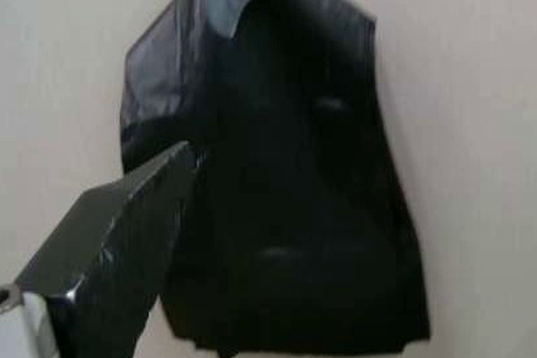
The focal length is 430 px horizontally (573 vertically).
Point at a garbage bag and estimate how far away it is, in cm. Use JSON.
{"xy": [296, 258], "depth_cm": 48.2}
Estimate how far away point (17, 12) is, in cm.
52.3
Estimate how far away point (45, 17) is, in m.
0.521
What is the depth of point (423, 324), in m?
0.483
